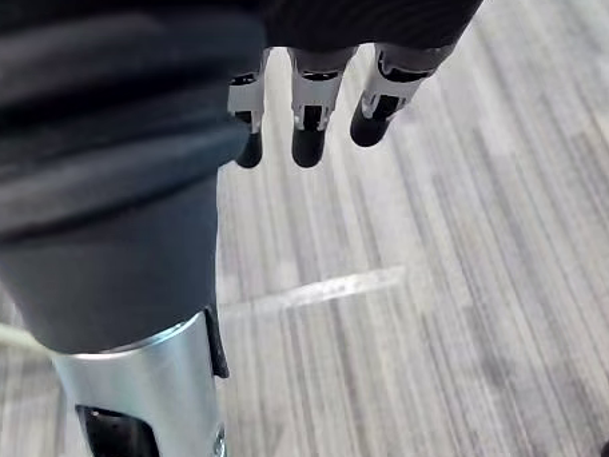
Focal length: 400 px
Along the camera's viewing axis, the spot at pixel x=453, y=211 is 26 in out.
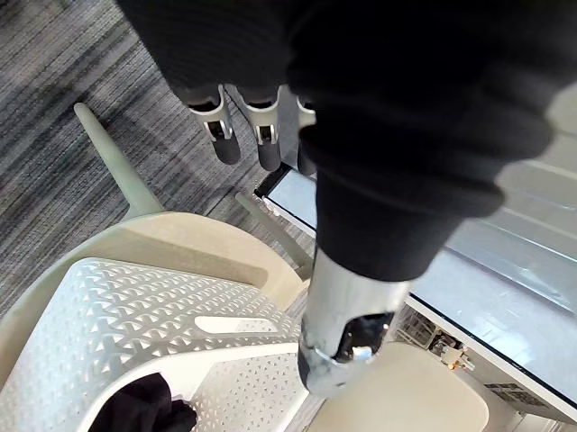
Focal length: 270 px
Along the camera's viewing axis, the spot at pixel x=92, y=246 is 9 in out.
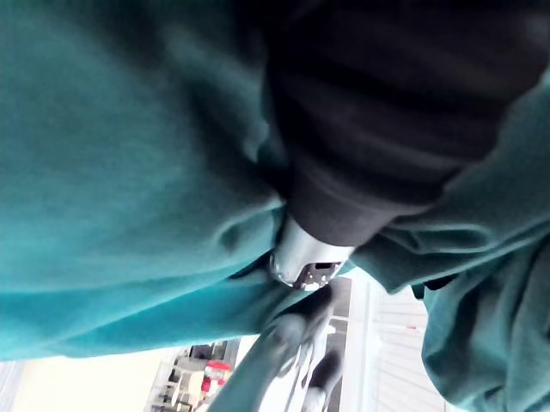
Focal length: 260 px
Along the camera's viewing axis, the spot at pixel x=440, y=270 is 3 in out.
